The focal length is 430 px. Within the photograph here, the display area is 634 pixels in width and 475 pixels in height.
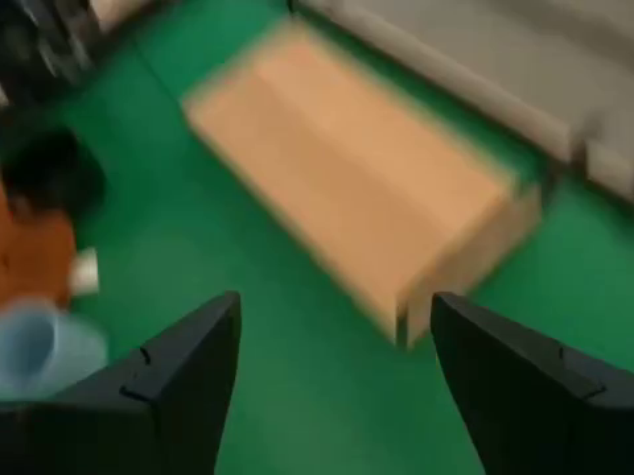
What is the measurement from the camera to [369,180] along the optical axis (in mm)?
463

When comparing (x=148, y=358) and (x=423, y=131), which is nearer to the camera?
(x=148, y=358)

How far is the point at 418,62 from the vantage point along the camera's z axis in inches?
23.37

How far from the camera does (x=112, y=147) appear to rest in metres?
0.619

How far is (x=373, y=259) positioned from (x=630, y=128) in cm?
35.9

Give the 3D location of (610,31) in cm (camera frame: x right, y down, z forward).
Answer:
(38.9, -27.3, 57.0)

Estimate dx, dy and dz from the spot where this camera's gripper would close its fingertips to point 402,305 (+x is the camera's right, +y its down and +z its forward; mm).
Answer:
(75, 48, 312)

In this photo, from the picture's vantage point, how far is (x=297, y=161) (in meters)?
0.489

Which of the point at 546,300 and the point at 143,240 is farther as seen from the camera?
the point at 143,240

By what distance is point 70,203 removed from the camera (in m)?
0.554

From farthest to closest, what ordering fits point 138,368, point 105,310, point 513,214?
point 105,310 > point 513,214 > point 138,368

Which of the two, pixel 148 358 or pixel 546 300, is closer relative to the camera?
pixel 148 358

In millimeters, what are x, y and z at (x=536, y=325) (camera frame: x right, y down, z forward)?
(223, 89, 437)

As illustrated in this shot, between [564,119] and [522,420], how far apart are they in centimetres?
55.9

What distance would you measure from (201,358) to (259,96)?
1.640 ft

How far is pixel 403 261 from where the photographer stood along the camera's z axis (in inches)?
16.71

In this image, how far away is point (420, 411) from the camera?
17.26 inches

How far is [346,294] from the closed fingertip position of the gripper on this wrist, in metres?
0.387

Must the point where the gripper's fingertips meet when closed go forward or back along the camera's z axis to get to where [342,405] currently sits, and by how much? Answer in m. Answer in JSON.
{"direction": "forward", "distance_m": 0.343}

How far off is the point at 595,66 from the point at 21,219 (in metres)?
0.770

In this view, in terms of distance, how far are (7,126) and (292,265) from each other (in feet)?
1.745

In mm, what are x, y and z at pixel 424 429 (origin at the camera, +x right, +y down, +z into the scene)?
(109, 194, 432)

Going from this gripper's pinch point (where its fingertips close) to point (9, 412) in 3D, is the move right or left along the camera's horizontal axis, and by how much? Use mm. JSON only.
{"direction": "left", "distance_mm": 33}

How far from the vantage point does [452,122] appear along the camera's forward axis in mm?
549

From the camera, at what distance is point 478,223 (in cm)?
42.0

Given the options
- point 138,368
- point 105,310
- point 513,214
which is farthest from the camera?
point 105,310

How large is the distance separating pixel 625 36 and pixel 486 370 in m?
0.673
